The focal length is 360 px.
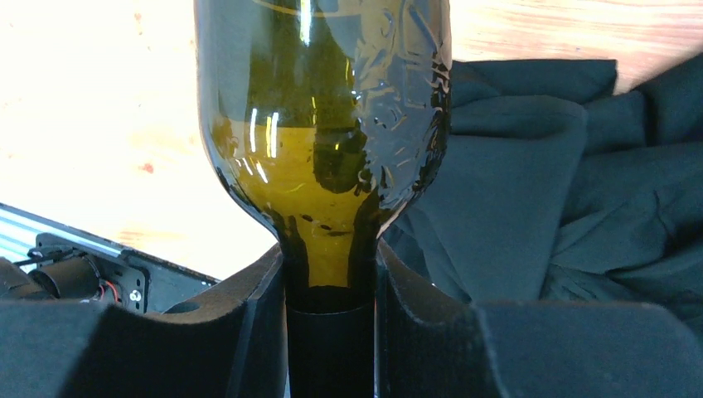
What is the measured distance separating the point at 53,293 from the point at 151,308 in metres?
0.11

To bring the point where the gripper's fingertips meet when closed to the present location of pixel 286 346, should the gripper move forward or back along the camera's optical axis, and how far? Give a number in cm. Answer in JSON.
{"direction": "back", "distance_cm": 3.4}

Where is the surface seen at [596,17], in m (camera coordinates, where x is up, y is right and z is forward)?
(0.142, 0.197, 0.279)

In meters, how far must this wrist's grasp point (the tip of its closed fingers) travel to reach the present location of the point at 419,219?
0.14

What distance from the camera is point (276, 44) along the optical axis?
8.1 centimetres

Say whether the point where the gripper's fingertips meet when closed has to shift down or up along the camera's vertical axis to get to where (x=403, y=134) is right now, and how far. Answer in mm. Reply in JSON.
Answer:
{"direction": "up", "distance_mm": 36}

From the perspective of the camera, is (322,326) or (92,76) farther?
(92,76)

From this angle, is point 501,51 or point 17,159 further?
point 17,159

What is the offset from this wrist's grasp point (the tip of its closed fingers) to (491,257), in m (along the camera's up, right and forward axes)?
(-0.024, 0.109, 0.108)

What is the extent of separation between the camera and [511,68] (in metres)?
0.29

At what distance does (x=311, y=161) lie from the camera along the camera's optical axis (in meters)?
0.09

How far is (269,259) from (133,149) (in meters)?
0.42

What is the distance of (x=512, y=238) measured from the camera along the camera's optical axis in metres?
0.25

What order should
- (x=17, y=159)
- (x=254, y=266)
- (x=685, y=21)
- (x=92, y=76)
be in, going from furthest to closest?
1. (x=17, y=159)
2. (x=92, y=76)
3. (x=685, y=21)
4. (x=254, y=266)

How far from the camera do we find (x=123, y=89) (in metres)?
0.43

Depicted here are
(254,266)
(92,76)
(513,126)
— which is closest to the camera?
(254,266)

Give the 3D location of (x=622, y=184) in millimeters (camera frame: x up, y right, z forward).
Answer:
(8, 181, 233)

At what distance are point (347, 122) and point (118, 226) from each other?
1.638ft

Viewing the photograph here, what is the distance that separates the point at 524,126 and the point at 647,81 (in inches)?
4.75

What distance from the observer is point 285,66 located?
0.268ft

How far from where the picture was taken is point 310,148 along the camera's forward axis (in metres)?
0.09

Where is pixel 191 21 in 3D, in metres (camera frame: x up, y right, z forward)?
(0.190, -0.171, 0.384)

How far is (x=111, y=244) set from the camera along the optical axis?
48.7 centimetres

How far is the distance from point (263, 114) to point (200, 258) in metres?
0.41

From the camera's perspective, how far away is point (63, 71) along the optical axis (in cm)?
45.1

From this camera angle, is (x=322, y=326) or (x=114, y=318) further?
(x=322, y=326)

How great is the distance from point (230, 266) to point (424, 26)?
0.40 meters
